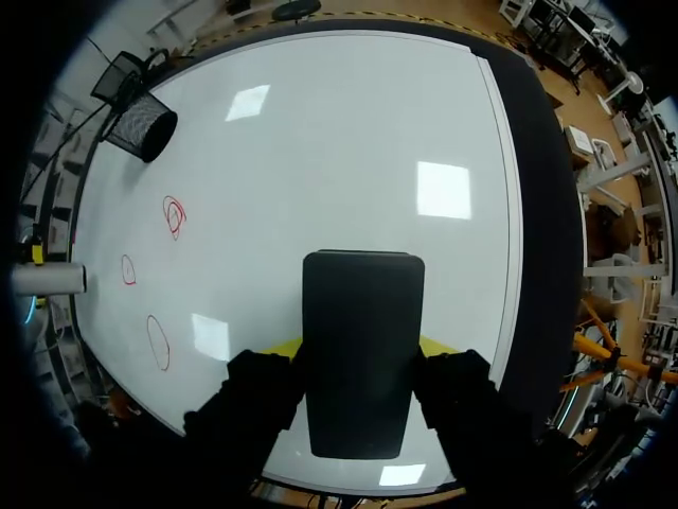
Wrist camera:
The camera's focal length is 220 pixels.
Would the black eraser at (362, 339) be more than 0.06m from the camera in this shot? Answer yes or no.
Yes.
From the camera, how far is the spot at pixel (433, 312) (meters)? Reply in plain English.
Estimated at 0.16m.
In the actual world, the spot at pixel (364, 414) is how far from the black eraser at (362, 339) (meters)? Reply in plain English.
Close to 0.04m.
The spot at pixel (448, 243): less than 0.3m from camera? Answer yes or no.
Yes.
